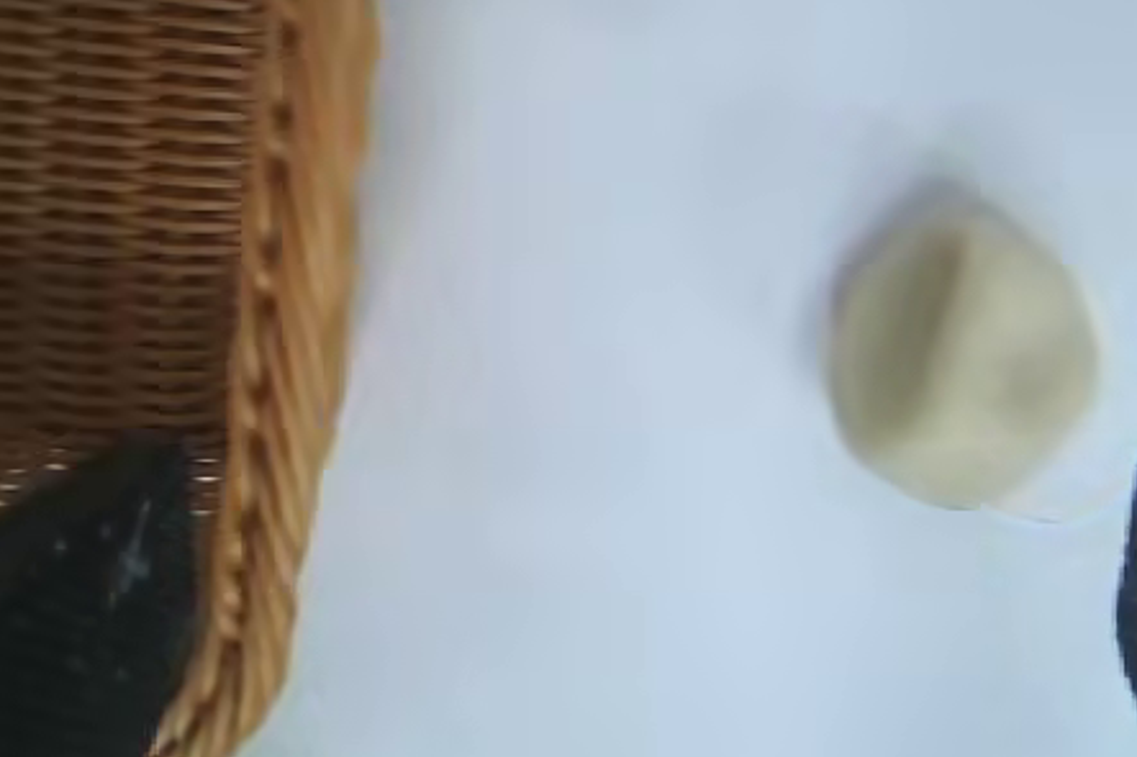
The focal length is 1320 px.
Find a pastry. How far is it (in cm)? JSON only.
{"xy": [961, 352], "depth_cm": 28.2}
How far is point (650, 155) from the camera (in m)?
0.309
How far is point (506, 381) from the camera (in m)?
0.320
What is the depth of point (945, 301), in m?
0.285
